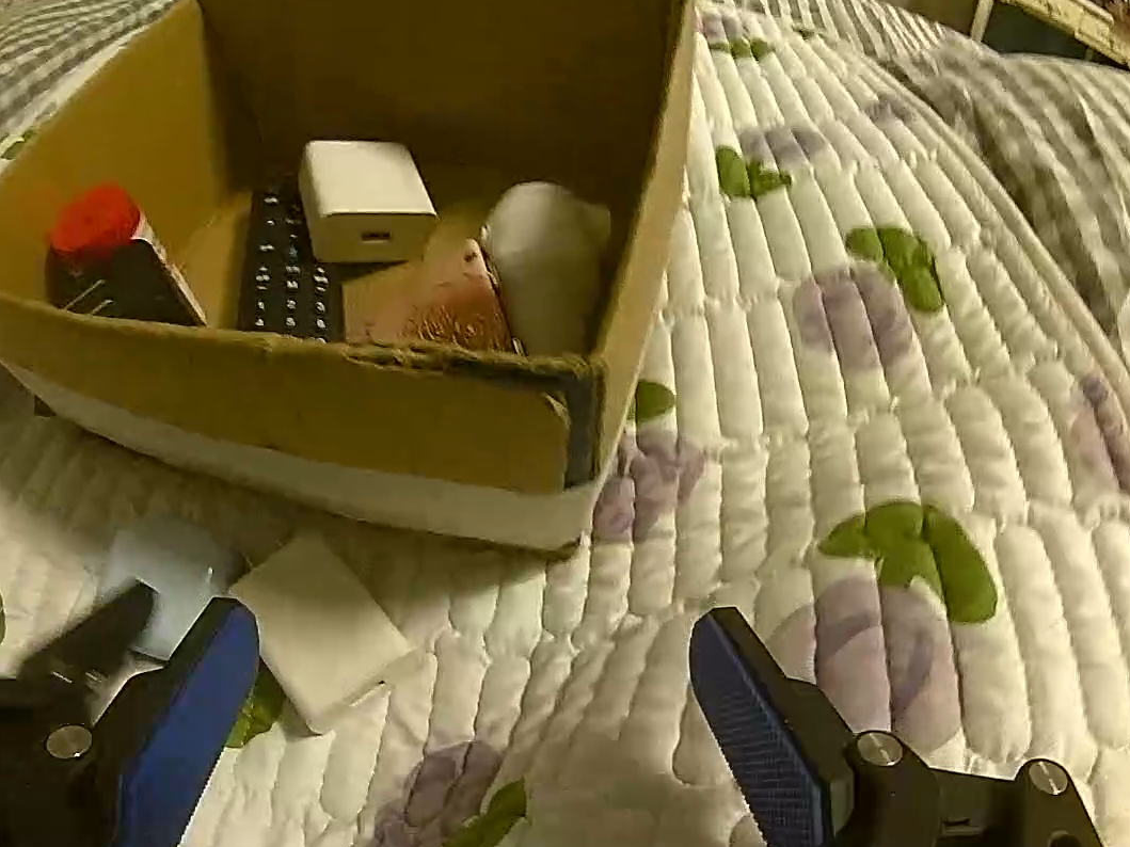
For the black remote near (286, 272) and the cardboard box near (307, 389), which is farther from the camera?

The black remote

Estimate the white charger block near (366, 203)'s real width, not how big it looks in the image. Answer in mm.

53 millimeters

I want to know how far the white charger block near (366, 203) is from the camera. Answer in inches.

9.8 inches

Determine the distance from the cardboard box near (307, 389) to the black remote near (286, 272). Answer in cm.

13.6 centimeters

